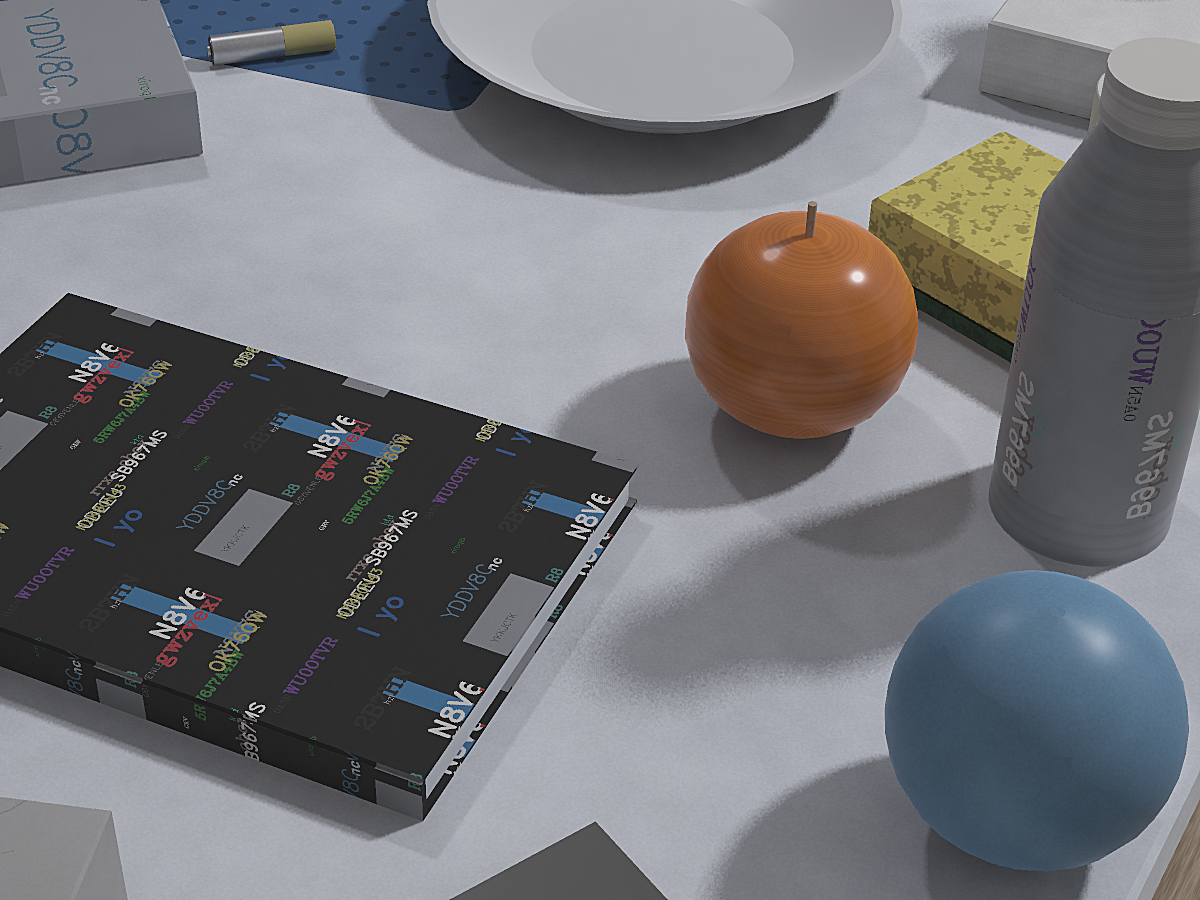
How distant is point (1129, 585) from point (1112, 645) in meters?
0.11

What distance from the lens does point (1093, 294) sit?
1.725 feet

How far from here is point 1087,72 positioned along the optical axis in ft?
2.44

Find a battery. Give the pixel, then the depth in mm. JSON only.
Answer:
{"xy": [271, 42], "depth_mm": 768}

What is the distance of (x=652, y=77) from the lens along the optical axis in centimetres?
76.2

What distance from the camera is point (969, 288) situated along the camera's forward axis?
644 mm

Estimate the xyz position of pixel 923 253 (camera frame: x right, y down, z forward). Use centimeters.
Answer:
(9.7, -5.9, 65.2)

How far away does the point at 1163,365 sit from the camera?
535 millimetres

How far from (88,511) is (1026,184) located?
299 mm

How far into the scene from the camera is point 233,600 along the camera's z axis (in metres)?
0.54

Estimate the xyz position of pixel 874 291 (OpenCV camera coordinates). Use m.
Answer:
(0.073, -0.042, 0.582)

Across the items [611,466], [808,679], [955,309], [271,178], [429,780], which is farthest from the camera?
[271,178]

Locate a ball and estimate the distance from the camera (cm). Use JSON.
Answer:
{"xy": [1036, 720], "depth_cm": 45.5}

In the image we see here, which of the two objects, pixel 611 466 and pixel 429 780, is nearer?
pixel 429 780

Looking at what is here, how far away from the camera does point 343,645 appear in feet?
1.74

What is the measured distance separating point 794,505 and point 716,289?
0.06m

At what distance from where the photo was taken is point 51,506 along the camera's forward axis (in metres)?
0.57

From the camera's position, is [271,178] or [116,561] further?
[271,178]

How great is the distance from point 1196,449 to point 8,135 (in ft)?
1.25
